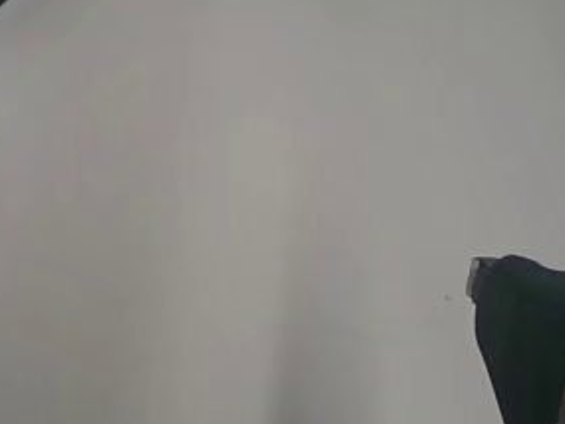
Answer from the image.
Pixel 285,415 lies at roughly 7 inches from the camera.
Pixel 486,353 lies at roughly 4 inches from the camera.
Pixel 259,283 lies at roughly 7 inches from the camera.
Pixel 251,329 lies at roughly 7 inches from the camera.
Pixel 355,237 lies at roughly 8 inches from the camera.
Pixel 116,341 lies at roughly 7 inches from the camera.
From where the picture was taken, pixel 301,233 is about 8 inches away.
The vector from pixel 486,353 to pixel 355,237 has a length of 4 inches.
